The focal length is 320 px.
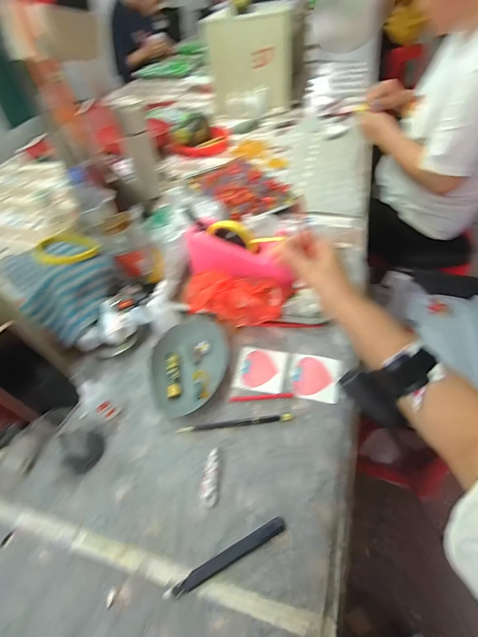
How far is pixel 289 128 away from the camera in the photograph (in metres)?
1.085

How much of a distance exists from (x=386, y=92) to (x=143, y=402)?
104.7 centimetres

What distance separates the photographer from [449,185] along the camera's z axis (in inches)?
29.28

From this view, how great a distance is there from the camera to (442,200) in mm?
872

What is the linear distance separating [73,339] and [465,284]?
91.1cm

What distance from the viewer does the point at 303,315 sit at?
537mm

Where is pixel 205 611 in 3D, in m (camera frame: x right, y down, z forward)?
(-0.035, 0.308, 0.335)

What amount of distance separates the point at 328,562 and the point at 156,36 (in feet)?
7.729

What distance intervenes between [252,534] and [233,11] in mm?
1414

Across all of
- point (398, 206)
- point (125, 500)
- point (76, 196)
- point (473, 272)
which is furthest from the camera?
point (473, 272)

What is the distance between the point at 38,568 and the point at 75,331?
31.0 cm

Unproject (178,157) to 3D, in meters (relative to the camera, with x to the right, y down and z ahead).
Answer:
(-0.193, -0.515, 1.019)

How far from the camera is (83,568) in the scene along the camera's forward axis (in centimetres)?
36.7

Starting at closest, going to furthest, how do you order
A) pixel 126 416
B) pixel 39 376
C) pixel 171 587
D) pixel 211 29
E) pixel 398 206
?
pixel 171 587 → pixel 126 416 → pixel 39 376 → pixel 398 206 → pixel 211 29

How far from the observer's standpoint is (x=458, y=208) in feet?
2.838

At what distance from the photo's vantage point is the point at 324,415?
1.465 feet

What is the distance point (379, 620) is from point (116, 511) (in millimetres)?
392

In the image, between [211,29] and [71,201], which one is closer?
[71,201]

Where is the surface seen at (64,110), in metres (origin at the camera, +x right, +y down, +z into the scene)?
(-0.292, -0.349, 0.534)

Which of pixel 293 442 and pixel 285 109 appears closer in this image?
pixel 293 442

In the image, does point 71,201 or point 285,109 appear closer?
point 71,201

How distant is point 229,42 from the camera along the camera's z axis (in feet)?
3.511

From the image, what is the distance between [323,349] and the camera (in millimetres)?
520
